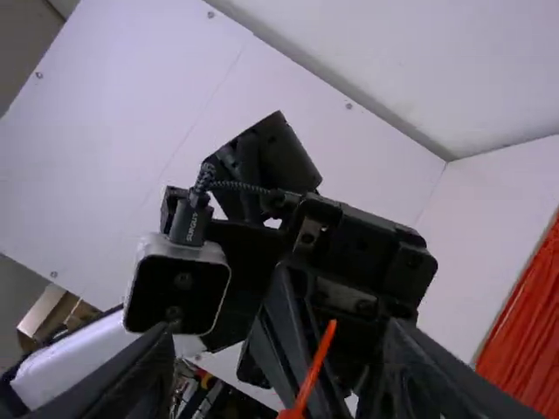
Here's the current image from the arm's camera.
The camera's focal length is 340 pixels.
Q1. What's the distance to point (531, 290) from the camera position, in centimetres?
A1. Maybe 44.6 centimetres.

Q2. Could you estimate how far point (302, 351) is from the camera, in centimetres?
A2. 11.9 centimetres from the camera.

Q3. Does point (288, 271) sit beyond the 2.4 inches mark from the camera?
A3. yes

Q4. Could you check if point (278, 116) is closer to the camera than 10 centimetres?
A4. no

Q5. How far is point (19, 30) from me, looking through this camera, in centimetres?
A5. About 113.5 centimetres from the camera.

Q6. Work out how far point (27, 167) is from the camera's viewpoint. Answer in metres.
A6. I'd estimate 0.804 metres.

